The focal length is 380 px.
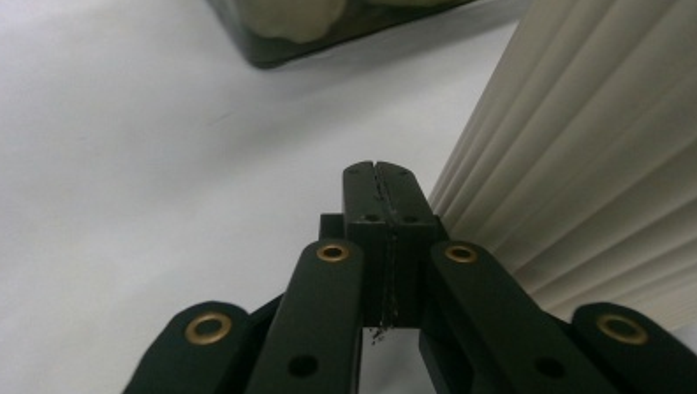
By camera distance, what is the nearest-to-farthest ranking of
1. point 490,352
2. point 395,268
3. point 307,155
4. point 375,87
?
1. point 490,352
2. point 395,268
3. point 307,155
4. point 375,87

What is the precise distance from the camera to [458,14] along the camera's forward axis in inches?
7.55

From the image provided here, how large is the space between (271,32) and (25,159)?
0.099 metres

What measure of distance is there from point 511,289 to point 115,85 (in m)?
0.163

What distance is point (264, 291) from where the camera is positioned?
4.56 inches

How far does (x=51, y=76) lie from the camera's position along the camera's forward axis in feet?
0.505

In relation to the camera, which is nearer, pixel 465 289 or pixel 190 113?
pixel 465 289

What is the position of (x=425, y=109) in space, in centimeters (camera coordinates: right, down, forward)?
(3.2, -3.6, 15.8)

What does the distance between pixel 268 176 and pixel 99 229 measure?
2.22 inches

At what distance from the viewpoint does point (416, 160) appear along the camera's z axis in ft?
0.474

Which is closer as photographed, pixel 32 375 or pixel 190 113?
pixel 32 375

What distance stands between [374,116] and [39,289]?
0.409 feet

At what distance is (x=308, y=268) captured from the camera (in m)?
0.070

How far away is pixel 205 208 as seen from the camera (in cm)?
12.9

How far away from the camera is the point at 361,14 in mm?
163

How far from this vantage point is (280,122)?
0.490ft

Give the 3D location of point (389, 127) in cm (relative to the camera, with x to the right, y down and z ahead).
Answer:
(1.6, -2.8, 15.2)

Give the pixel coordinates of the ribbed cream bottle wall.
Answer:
(592, 166)
